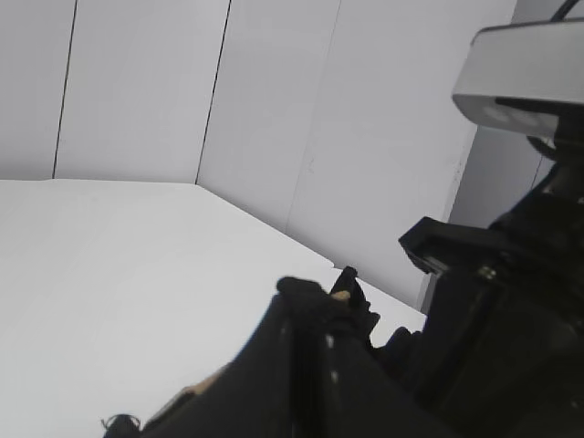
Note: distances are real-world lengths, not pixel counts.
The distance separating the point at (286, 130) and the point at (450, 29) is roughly 36.9 cm.
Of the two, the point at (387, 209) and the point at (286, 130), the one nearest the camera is the point at (387, 209).
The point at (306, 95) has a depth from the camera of 93.1 cm.
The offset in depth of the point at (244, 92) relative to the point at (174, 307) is 49.0 cm.
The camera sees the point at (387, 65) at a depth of 83.2 cm.
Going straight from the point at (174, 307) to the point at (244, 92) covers 62.0 cm.
